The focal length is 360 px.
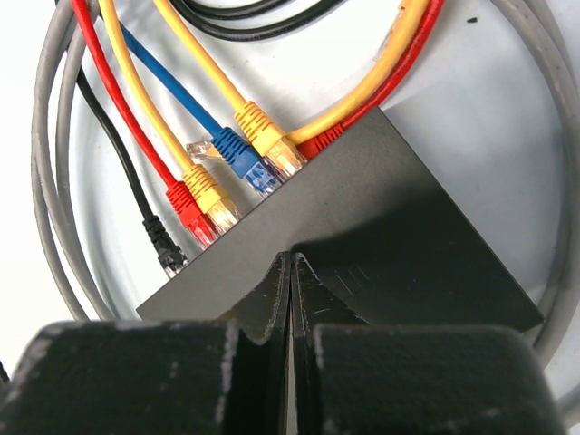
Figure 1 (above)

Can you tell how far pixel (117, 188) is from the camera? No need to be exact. about 21 centimetres
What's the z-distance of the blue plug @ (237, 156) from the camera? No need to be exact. about 16 centimetres
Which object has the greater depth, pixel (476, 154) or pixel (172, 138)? pixel (172, 138)
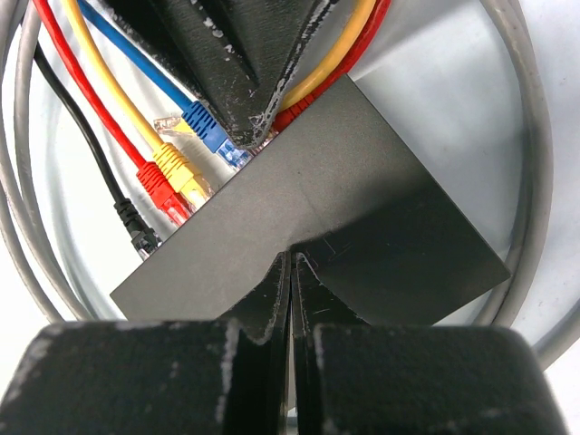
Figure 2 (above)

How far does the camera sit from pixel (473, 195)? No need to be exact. about 15 centimetres
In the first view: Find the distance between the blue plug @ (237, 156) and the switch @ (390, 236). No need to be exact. about 7 centimetres
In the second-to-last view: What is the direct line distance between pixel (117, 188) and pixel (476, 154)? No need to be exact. about 19 centimetres
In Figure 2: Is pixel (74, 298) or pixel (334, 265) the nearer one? pixel (334, 265)
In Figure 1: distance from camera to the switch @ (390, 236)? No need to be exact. about 14 centimetres
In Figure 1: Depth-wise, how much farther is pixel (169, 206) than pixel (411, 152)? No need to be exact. about 6 centimetres
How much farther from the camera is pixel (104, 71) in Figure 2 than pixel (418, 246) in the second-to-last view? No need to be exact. 3 centimetres
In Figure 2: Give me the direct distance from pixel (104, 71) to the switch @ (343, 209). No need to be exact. about 13 centimetres
